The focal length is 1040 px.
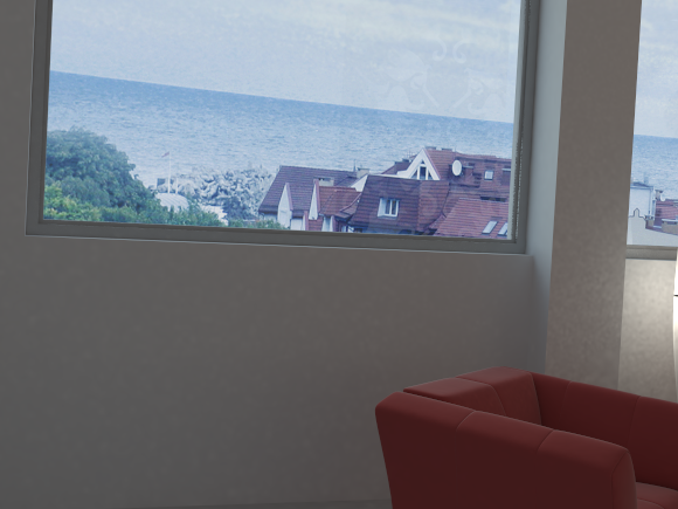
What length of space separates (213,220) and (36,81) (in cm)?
99

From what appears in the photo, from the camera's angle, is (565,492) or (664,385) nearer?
(565,492)

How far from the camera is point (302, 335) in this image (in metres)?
4.86

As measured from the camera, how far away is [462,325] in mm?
5057

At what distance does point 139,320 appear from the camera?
4.67 m

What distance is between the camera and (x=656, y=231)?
214 inches

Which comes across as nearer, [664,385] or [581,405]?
[581,405]

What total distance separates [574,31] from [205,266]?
206 cm

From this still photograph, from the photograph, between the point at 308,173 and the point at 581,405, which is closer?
the point at 581,405

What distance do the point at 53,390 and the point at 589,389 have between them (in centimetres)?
231

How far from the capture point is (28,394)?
4.57 metres

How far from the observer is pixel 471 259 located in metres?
5.04

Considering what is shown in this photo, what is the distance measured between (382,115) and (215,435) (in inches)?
67.2

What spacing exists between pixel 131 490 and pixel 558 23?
9.68ft

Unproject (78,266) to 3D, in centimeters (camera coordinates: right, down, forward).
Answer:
(-114, 5, 458)

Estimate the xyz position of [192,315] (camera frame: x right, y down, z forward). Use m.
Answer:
(-0.66, 0.27, 4.72)

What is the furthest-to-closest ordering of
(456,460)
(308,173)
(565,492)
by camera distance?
(308,173) → (456,460) → (565,492)

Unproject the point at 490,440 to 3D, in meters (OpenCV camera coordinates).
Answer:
(0.51, 0.63, 3.51)

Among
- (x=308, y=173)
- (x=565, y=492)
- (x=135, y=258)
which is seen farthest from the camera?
(x=308, y=173)

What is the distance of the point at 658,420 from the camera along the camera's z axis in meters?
4.12

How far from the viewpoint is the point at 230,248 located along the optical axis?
4.74 m

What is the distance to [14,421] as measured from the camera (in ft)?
15.0

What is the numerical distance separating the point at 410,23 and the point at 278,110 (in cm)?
78
